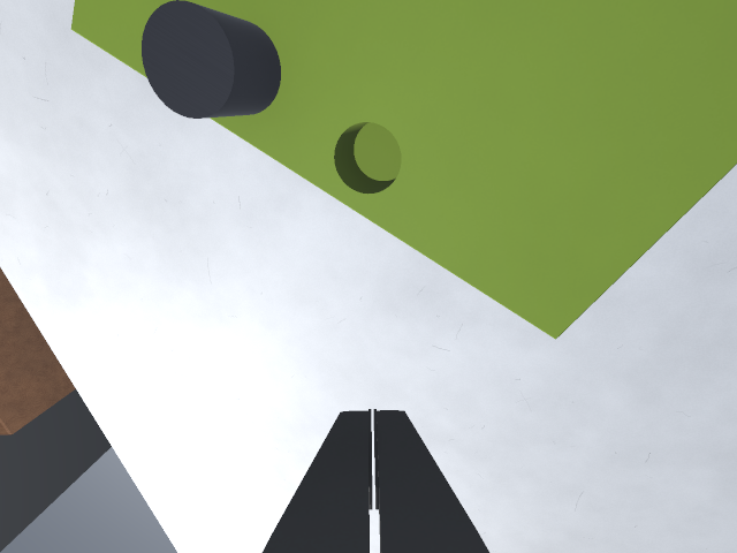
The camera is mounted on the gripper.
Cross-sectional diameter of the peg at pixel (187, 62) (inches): 1
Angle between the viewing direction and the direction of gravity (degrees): 28
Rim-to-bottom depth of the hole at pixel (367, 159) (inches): 1
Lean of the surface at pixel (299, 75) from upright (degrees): 90
